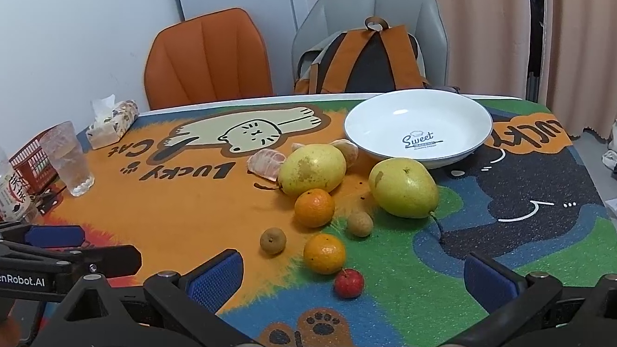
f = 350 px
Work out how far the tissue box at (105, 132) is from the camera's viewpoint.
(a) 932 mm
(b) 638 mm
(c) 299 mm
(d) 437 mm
(b) 638 mm
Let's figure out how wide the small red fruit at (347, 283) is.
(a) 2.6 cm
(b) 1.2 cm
(a) 2.6 cm
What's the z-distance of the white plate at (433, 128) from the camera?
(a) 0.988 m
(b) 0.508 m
(b) 0.508 m
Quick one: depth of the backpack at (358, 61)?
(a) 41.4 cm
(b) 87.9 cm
(b) 87.9 cm
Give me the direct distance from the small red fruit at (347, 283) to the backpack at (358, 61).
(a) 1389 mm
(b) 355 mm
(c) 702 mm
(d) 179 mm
(c) 702 mm
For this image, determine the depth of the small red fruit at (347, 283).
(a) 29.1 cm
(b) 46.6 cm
(a) 29.1 cm
